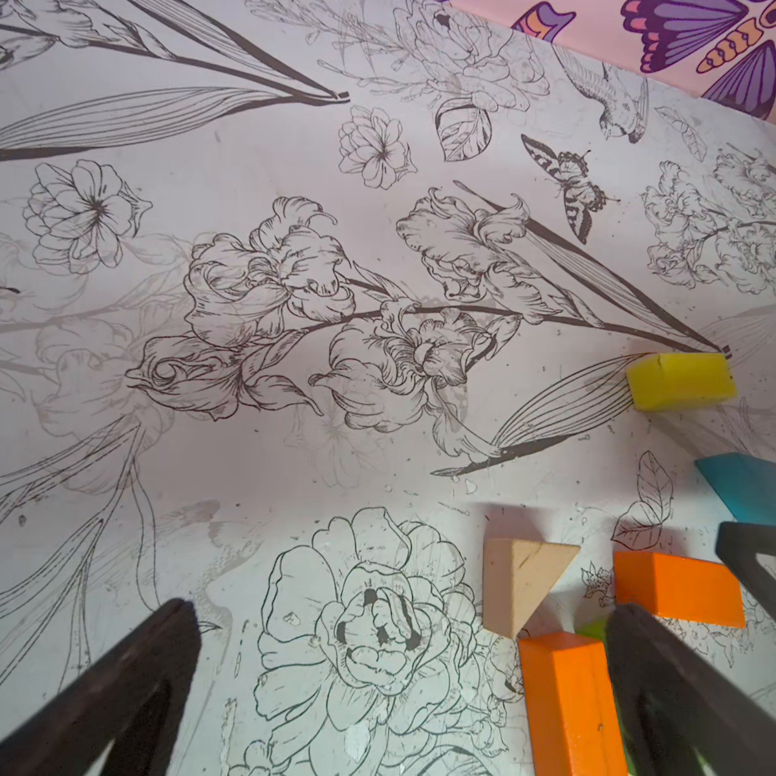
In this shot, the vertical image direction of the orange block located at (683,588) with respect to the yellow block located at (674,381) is down.
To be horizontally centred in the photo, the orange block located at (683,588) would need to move left.
